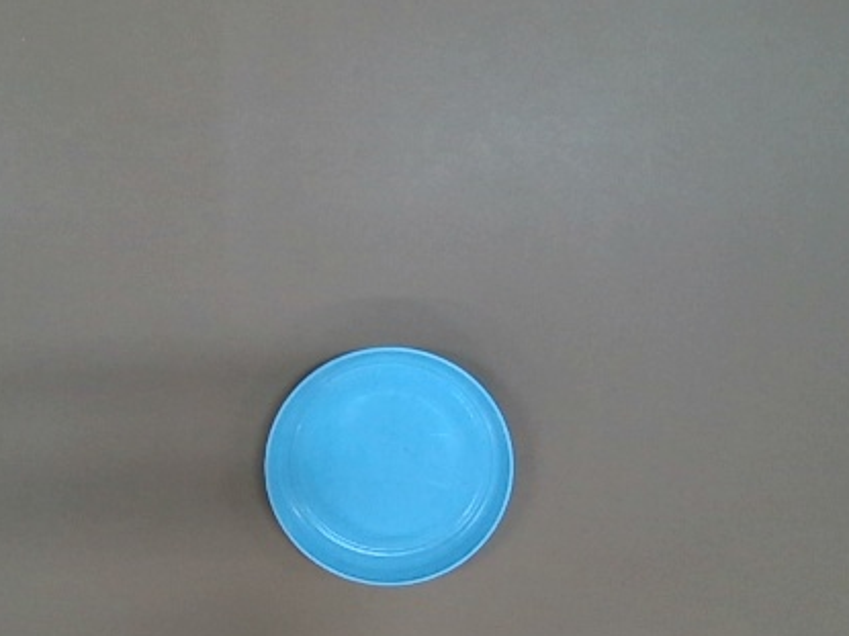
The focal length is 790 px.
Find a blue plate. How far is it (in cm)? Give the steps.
Pixel: (391, 467)
Edges: (266, 466), (512, 466)
Size in the image = 512 - 266 = 246 px
Real size: about 19.6 cm
Distance = focal length * real size / size in the image = 790 * 19.6 / 246 = 62.9 cm
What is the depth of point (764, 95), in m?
0.593
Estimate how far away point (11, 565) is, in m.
0.681
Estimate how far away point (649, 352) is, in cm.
63.3
